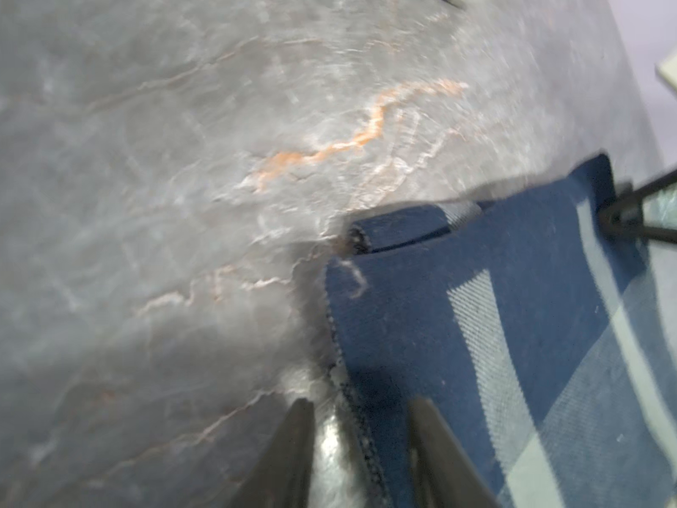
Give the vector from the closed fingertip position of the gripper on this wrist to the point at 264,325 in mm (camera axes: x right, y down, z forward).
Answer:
(-33, -25, 12)

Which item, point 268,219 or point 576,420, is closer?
point 268,219

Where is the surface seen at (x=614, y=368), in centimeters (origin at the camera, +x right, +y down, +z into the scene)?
(19.4, 7.5, 19.0)

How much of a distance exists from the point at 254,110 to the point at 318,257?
0.064 meters

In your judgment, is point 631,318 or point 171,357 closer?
point 171,357

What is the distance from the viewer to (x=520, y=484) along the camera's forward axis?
127mm

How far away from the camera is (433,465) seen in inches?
2.56

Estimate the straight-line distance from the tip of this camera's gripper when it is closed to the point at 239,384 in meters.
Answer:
0.040

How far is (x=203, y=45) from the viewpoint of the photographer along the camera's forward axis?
0.381ft

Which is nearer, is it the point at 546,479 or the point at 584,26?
the point at 546,479

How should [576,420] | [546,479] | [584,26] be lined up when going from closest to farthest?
[546,479], [576,420], [584,26]

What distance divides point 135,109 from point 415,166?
0.419ft

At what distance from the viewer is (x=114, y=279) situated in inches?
3.56

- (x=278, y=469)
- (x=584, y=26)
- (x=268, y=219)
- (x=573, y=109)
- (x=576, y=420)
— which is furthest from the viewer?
(x=584, y=26)

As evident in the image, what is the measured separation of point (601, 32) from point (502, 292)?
0.522 m

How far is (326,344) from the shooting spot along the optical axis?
4.60 inches

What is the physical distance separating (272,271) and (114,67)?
84mm

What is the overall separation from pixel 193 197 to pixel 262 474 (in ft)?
0.274

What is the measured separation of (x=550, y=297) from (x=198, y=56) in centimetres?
21.1

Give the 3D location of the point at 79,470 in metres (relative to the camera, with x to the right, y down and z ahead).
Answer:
(-0.068, 0.054, 0.080)

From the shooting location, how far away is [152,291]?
94 mm

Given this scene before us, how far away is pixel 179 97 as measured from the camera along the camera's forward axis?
0.356ft

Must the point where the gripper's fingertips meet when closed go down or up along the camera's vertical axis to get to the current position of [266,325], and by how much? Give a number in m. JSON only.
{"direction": "up", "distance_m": 0.025}

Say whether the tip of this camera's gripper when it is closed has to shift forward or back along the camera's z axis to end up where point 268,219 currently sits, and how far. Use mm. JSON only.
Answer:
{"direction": "forward", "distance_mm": 20}

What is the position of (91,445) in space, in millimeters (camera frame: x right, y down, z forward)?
(-67, 49, 82)

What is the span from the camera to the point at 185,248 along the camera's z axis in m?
0.100

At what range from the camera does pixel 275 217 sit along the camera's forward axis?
4.60 inches
